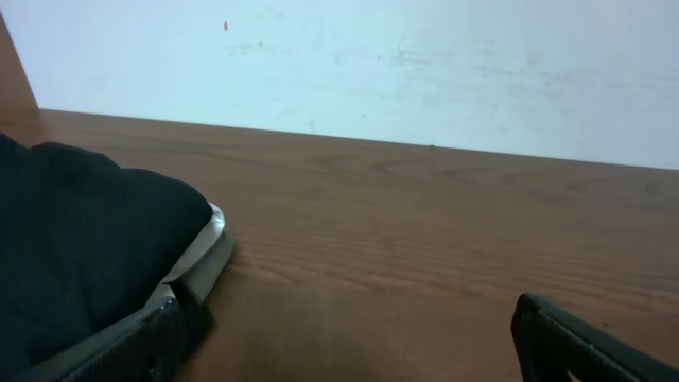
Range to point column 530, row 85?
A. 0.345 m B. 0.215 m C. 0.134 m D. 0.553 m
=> D
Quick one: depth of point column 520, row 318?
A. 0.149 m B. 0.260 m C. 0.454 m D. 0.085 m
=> D
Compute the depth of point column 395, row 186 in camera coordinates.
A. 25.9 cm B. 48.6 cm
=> B
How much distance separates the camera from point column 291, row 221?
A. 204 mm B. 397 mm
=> B
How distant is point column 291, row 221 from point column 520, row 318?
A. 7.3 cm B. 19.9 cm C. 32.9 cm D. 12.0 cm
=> C
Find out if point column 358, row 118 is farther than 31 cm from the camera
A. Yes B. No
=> A
